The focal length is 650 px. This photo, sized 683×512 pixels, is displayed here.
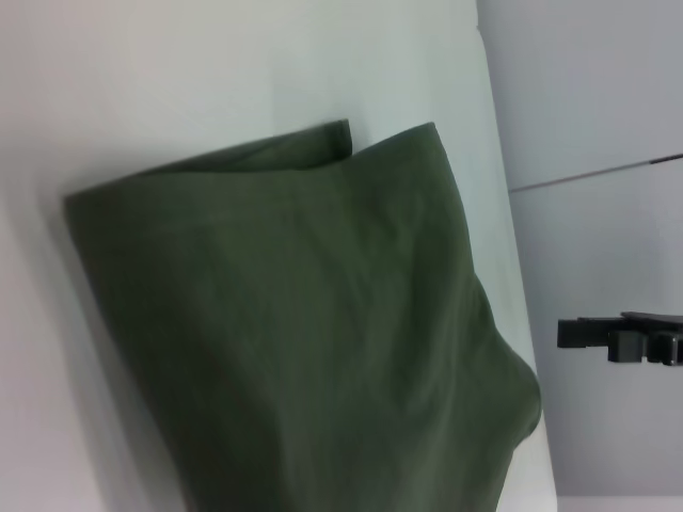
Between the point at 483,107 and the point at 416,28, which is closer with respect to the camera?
the point at 416,28

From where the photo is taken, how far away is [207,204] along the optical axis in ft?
0.721

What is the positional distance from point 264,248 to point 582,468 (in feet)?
2.225

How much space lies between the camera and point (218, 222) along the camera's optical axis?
8.75 inches

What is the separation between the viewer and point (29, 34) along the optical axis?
0.199m

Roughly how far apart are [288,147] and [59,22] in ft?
0.423

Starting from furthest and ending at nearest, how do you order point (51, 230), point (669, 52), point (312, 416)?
point (669, 52) > point (312, 416) > point (51, 230)

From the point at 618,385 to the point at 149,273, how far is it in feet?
2.269

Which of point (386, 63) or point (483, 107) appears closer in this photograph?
point (386, 63)

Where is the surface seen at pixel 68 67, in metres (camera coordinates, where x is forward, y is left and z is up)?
(0.211, 0.085, 0.062)

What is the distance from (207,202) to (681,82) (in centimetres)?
66.6

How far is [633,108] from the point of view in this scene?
0.733m

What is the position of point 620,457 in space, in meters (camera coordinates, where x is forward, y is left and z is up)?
(0.762, -0.332, -0.229)

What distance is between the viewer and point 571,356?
0.779m

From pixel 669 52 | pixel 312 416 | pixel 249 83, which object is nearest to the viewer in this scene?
pixel 312 416

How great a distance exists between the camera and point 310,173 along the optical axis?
302 millimetres

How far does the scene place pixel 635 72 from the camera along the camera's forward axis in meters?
0.729

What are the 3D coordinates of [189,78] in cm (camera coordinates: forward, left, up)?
(26.5, 5.9, 7.4)

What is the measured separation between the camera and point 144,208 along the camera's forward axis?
200 millimetres

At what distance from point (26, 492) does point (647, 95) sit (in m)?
0.739

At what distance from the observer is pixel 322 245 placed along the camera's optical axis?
11.24 inches

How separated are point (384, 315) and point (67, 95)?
16.7 centimetres

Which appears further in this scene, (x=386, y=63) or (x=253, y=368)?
(x=386, y=63)
